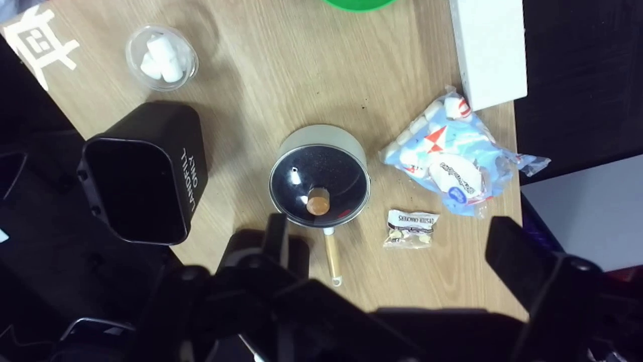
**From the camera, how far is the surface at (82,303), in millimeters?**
2102 millimeters

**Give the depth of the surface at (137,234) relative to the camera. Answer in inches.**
23.2 inches

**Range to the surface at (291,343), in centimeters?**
9.8 centimeters

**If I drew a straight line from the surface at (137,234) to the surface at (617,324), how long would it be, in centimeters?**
61.4 centimeters

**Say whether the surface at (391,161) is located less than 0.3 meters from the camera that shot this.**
No

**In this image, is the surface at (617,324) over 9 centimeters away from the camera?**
Yes

